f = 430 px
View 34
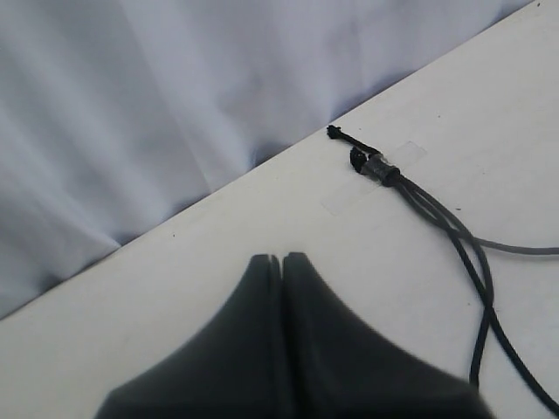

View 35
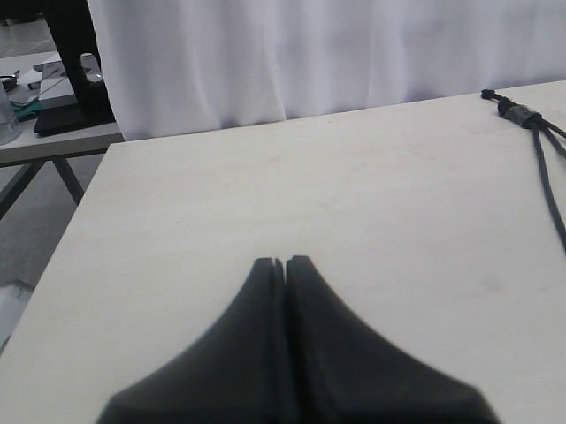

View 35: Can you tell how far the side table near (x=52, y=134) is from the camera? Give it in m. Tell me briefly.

0.727 m from the camera.

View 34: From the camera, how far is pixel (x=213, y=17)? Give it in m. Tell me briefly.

Somewhere near 0.432 m.

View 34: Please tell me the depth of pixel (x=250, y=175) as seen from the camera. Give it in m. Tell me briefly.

The camera is 0.568 m from pixel (x=250, y=175).

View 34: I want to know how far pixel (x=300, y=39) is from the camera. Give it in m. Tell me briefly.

It's about 0.499 m away.

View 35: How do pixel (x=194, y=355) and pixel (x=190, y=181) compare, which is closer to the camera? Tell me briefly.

Pixel (x=194, y=355) is the nearer one.

